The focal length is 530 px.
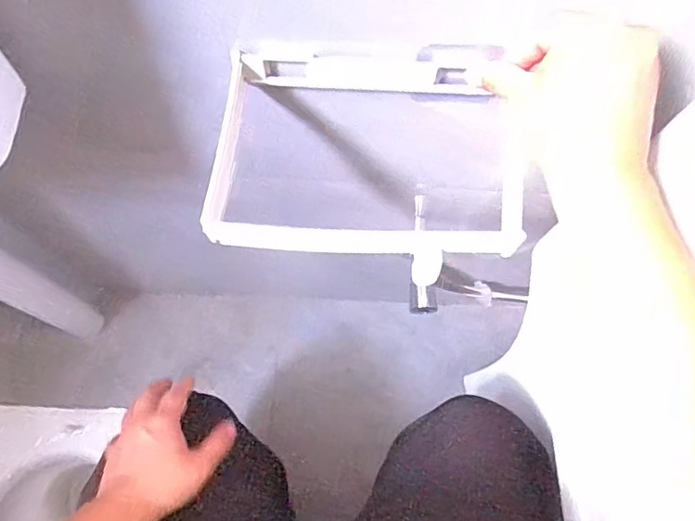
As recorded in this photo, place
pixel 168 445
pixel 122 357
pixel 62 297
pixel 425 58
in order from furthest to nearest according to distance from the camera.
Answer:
1. pixel 122 357
2. pixel 62 297
3. pixel 168 445
4. pixel 425 58

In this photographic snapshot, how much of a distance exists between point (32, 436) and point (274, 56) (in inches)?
29.54

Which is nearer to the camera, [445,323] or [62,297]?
[62,297]

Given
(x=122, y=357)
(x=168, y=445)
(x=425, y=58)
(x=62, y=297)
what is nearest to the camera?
(x=425, y=58)

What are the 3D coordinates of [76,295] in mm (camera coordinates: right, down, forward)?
(-393, 51, 764)

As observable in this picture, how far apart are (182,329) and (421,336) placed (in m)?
0.384

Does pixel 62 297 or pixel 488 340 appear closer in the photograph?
pixel 62 297

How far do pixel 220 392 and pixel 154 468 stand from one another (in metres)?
0.413

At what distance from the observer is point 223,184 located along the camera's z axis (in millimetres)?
322

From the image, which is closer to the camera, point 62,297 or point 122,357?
point 62,297

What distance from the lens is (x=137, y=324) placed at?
0.833 metres

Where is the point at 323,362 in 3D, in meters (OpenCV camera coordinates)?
(-0.039, 0.165, 0.844)

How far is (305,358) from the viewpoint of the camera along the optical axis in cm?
84.2

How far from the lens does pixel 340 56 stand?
13.44 inches

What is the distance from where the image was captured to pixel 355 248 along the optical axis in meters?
0.319

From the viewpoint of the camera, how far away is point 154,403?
0.473 metres

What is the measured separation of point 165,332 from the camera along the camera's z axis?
2.765 ft

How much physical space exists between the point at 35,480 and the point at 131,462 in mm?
551

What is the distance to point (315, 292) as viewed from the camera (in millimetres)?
845

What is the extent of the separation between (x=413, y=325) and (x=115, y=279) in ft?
1.515

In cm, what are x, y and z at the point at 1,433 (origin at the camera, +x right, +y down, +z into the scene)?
(-52.1, 26.1, 79.2)

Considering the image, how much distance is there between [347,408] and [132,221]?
0.434 metres

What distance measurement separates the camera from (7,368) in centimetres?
81.4
